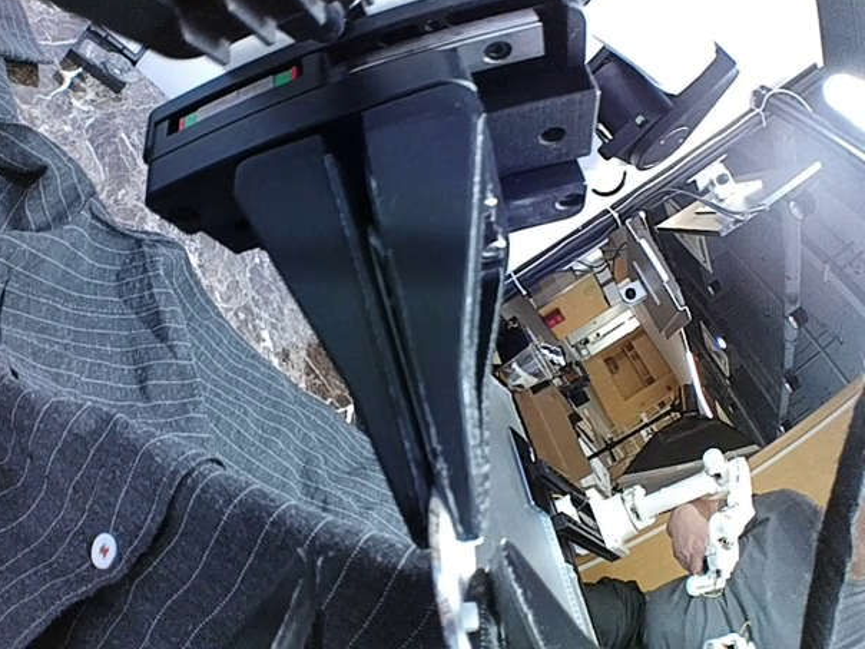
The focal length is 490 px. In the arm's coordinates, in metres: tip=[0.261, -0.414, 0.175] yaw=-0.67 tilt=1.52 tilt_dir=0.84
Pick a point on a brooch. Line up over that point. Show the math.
Brooch: pixel (457, 586)
Spot straight below the gripper: (406, 567)
Gap right in the picture: about -0.005 m (measured parallel to the ground, though from here the point appears right of the landing spot)
Gap up in the picture: about -0.012 m
Picture right, in the arm's axes = (cos(yaw), sin(yaw)) = (cos(-0.67), sin(-0.67)) = (0.784, -0.621)
Picture up, in the arm's axes = (-sin(yaw), cos(yaw)) = (0.621, 0.784)
Move = gap right * picture right + gap up * picture up = -0.005 * (0.784, -0.621) + (-0.012) * (0.621, 0.784) = (-0.011, -0.006) m
New position = tip + move = (0.261, -0.414) + (-0.011, -0.006) = (0.250, -0.420) m
Length of the move = sqrt((-0.011)^2 + (-0.006)^2) = 0.013 m
Lined up already (within 0.02 m)? 0.013 < 0.02, so yes
